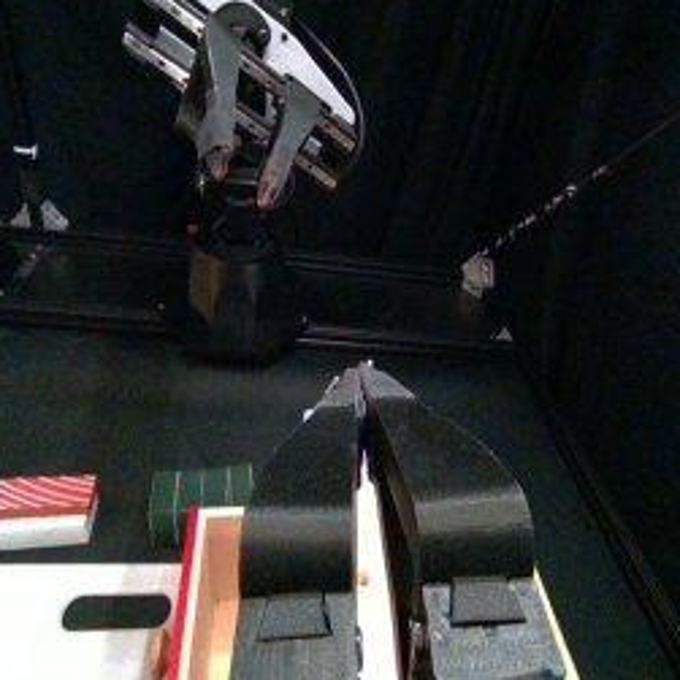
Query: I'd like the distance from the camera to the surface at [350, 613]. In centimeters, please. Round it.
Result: around 7 cm
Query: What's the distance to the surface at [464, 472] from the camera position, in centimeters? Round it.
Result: around 8 cm
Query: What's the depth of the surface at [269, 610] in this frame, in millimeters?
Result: around 70 mm
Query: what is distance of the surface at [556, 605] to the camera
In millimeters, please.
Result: around 429 mm
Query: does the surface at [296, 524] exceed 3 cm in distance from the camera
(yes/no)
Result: yes
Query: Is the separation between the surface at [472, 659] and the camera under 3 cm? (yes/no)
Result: no
